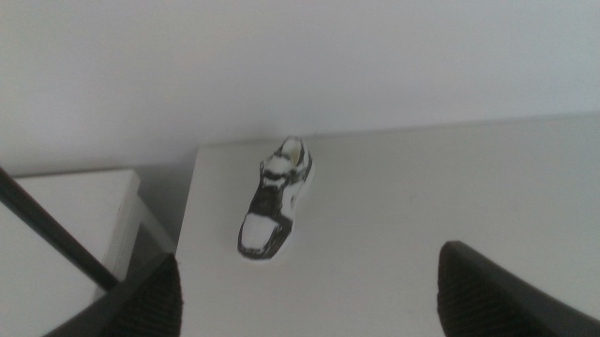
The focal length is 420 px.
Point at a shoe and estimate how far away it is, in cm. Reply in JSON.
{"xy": [275, 211], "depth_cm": 47.9}
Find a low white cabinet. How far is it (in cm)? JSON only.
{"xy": [94, 213], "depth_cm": 58.3}
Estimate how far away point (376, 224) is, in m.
0.511
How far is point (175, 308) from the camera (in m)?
0.109
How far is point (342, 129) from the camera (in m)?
0.604
